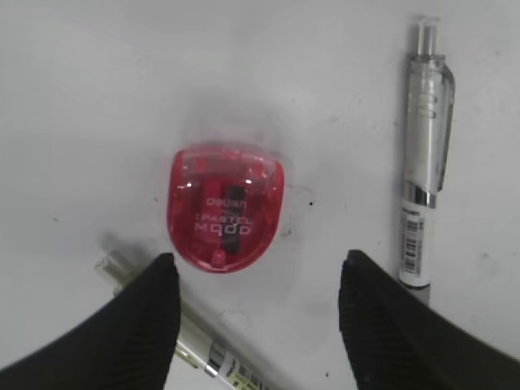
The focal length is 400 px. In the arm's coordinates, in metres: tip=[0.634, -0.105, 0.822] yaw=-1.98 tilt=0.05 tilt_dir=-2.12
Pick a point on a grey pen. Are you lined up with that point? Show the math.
Grey pen: pixel (431, 79)
Going straight down, the gripper lands at: (255, 244)
Error right in the picture ≈ 0.056 m
Error up in the picture ≈ 0.050 m
Picture right, in the arm's axes = (cos(yaw), sin(yaw)) = (cos(-1.98), sin(-1.98)) = (-0.398, -0.917)
Picture up, in the arm's axes = (-sin(yaw), cos(yaw)) = (0.917, -0.398)
Move = error right · picture right + error up · picture up = 0.056 · (-0.398, -0.917) + 0.050 · (0.917, -0.398) = (0.024, -0.071) m
Goal = tip + move = (0.634, -0.105) + (0.024, -0.071) = (0.658, -0.176) m
Distance to move = √(0.024² + (-0.071)²) = 0.075 m
Lined up (within 0.02 m)? 0.075 ≥ 0.02, so no
